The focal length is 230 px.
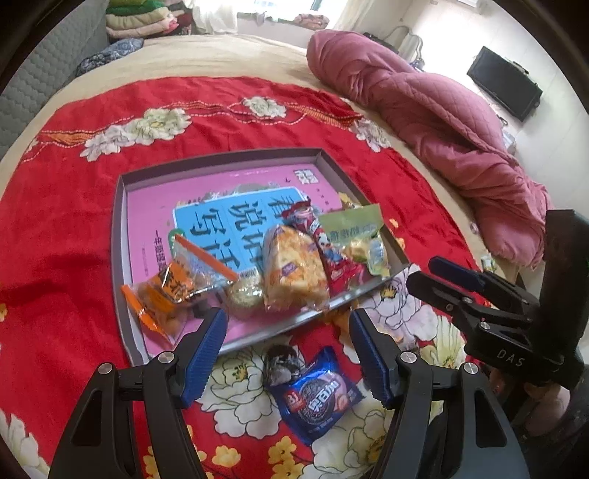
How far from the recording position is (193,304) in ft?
0.54

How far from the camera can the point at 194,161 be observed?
256mm

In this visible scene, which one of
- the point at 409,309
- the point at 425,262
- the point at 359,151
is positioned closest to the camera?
the point at 409,309

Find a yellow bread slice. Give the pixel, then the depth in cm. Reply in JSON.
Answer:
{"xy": [294, 268], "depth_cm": 18.1}

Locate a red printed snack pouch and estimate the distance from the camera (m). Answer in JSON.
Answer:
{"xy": [331, 254], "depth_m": 0.226}

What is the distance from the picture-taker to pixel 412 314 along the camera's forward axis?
0.819 ft

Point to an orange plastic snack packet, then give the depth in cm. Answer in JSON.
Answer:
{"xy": [162, 294], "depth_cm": 14.9}

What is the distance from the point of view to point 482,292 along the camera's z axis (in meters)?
0.15

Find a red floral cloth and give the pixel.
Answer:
[74,221]

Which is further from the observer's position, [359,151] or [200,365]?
[359,151]

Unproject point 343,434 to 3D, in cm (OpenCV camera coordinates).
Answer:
(4.9, 16.5, 15.4)

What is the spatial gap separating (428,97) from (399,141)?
0.598 ft

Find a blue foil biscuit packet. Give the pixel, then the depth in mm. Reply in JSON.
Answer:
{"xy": [316, 397], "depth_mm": 163}

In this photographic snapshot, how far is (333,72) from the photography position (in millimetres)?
574

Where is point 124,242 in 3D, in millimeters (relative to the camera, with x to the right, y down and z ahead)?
(-175, -11, 195)

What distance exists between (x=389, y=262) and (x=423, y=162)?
489 mm

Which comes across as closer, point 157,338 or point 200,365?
point 200,365

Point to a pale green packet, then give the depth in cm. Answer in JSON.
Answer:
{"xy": [349, 224], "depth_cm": 26.3}

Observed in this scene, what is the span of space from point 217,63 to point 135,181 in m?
0.66

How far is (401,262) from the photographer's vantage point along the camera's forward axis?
261mm

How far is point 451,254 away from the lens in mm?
349

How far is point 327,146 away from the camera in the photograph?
1.294 ft

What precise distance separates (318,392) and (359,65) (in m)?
0.83
